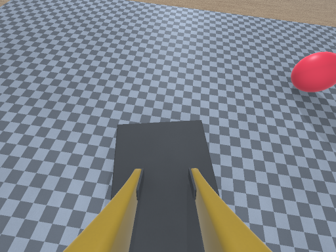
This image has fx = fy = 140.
Find out if the ball located at (315, 72) is farther than 3 in from the camera
True or false?
True
Estimate the distance from the camera to the box located at (163, 182).
3.9 in
Depth comparison between the point at (47, 62) and the point at (168, 134): which is farther?
The point at (47, 62)
Order the point at (249, 158) and the point at (17, 27) by distance to the camera: which is closest?
The point at (249, 158)
Kindly provide the distance between the box located at (163, 182) and the point at (17, 27).
12.2 in
Straight-line distance, the point at (195, 107) to the ball located at (315, 72)?
5.0 in
